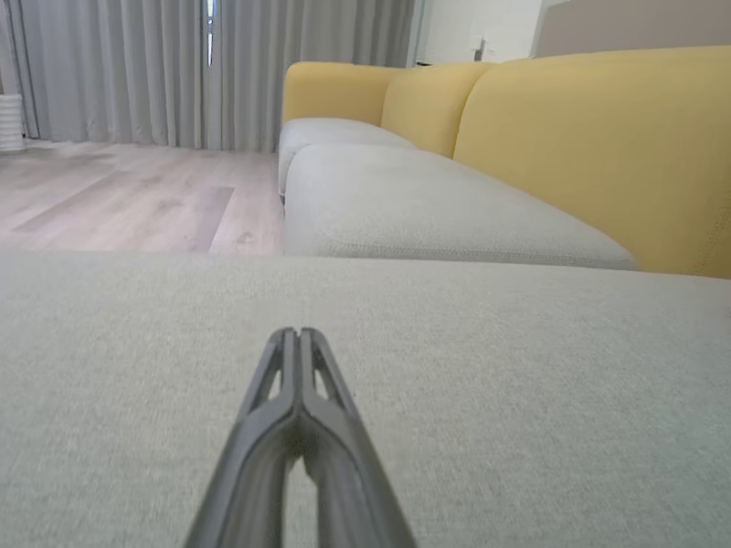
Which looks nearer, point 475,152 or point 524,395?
point 524,395

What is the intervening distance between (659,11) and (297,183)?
3.427ft

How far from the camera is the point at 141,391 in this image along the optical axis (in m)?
0.237

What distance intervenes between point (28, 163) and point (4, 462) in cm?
303.9

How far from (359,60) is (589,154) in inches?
115.69

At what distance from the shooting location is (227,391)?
248mm

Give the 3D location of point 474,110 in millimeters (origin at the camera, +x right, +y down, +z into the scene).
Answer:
(362, -554, 1621)

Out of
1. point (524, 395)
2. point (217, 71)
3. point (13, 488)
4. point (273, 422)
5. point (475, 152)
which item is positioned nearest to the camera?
point (273, 422)

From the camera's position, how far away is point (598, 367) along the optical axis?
328mm

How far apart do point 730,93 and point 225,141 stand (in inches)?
133.63

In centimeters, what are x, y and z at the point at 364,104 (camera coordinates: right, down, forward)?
(-1.8, -102.2, 279.5)

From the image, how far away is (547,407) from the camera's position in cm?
28.0

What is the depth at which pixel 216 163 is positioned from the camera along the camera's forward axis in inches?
117.49

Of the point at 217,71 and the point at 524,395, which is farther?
the point at 217,71

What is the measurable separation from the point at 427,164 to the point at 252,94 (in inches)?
107.65

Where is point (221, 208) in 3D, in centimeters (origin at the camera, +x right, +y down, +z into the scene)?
(-65.4, -30.0, 198.2)

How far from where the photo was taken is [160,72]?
10.871 ft

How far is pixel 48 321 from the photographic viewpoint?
291mm

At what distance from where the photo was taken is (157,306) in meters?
0.328

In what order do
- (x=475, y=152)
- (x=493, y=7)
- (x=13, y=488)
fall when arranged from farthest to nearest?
(x=493, y=7), (x=475, y=152), (x=13, y=488)

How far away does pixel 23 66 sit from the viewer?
3.080 meters

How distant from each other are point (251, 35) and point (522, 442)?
3.747 m

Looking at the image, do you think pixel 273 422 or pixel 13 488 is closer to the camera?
pixel 273 422
